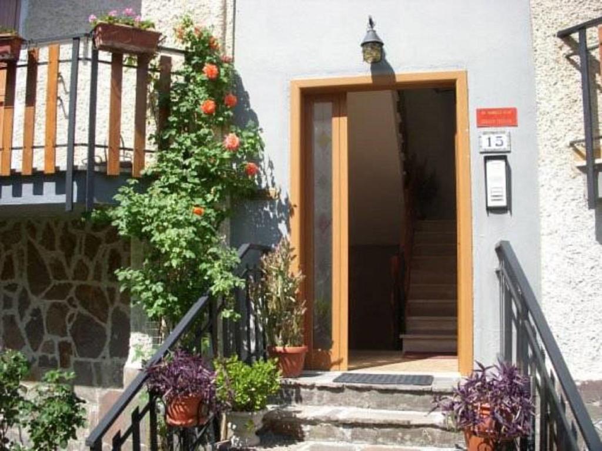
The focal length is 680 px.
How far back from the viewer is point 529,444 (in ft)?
12.8

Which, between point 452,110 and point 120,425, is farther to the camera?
point 452,110

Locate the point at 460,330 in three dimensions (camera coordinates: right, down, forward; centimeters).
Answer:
(125, 83, 535)

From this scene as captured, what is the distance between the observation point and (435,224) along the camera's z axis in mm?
10867

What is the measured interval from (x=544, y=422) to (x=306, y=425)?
153 cm

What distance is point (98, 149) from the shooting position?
6031 millimetres

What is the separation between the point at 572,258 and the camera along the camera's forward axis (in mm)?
5176

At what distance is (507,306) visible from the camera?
5035 millimetres

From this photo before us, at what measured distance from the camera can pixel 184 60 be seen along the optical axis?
580 centimetres

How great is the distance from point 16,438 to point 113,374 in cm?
117

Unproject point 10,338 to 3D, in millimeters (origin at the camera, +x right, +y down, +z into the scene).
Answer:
(-2758, 1074, 6457)

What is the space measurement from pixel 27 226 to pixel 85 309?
108cm

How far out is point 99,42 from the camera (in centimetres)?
520

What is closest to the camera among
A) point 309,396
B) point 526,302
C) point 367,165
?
point 526,302

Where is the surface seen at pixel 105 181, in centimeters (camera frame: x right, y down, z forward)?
(-153, -34, 533)

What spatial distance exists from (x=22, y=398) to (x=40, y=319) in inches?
58.2

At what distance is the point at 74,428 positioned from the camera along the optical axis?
16.8ft

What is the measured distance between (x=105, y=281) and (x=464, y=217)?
10.5 feet

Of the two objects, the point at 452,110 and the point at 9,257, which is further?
the point at 452,110

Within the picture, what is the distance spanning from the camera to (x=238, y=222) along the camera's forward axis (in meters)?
5.82

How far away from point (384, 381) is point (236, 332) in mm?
1191

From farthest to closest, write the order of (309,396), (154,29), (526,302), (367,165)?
(367,165)
(154,29)
(309,396)
(526,302)

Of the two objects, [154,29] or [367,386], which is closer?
[367,386]
